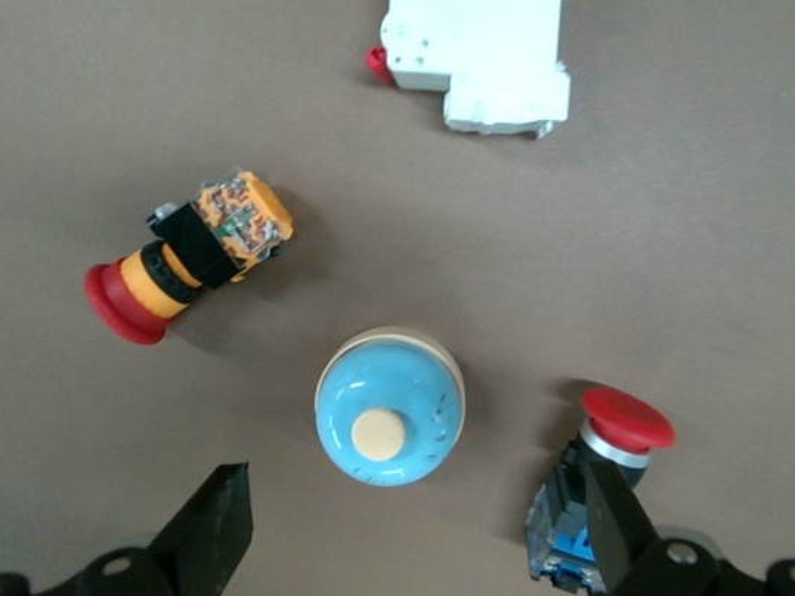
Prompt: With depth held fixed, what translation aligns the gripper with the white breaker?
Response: Right by 21 mm; up by 141 mm

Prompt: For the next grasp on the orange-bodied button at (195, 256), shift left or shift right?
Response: Left

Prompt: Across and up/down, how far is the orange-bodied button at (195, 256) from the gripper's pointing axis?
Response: Left by 87 mm; up by 56 mm

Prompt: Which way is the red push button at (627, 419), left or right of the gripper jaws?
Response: Right

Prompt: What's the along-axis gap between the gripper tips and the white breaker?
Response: 53 mm

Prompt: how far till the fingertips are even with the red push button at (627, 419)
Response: 54 mm

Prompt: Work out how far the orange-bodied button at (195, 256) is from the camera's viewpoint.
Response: 216 mm

